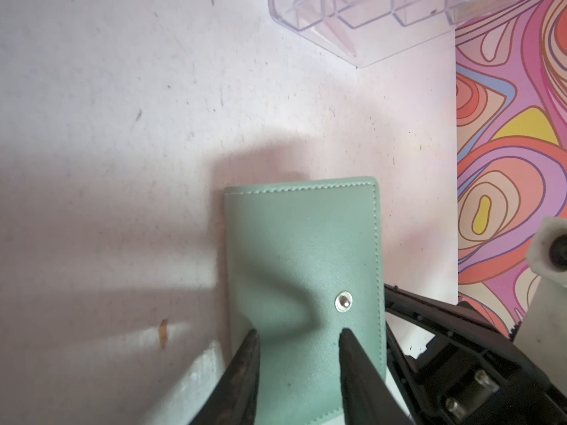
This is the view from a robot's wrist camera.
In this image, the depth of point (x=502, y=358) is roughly 11 cm.
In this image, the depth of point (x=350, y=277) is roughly 11 cm.
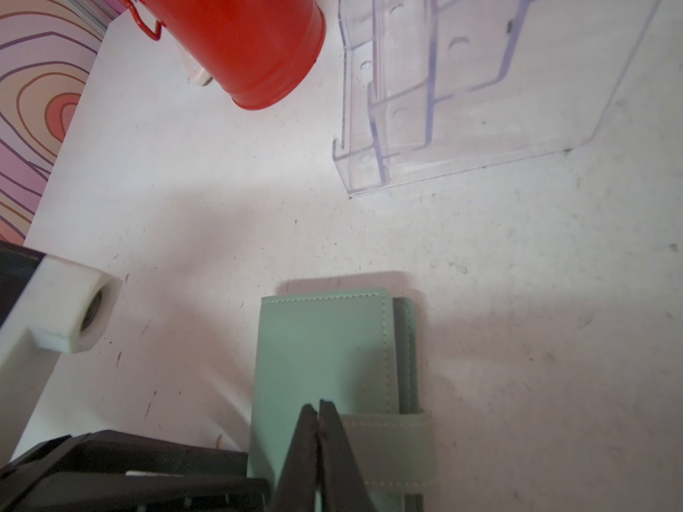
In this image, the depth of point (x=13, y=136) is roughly 39 cm.
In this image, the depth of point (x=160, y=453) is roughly 12 cm.
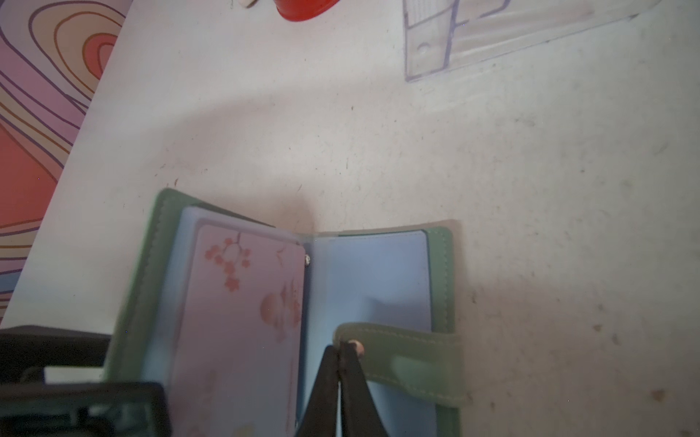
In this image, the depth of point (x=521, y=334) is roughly 9 cm.
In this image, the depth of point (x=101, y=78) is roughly 44 cm.
